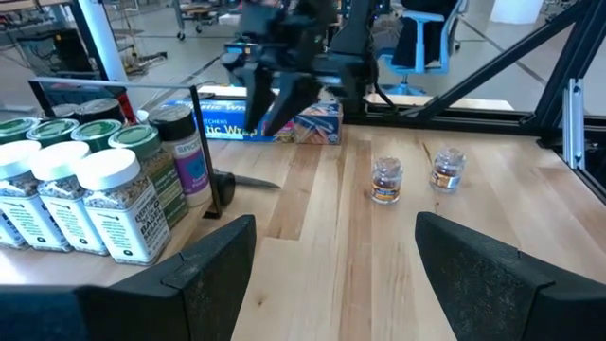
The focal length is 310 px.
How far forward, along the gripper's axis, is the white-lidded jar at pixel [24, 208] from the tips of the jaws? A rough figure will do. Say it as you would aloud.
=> Sixteen centimetres.
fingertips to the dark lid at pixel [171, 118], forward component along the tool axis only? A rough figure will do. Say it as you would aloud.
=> Twenty-one centimetres.
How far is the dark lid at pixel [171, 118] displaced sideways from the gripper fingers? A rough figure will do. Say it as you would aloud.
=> Fourteen centimetres left.
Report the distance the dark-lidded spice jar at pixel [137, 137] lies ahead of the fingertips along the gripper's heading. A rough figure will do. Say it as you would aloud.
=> Eighteen centimetres.
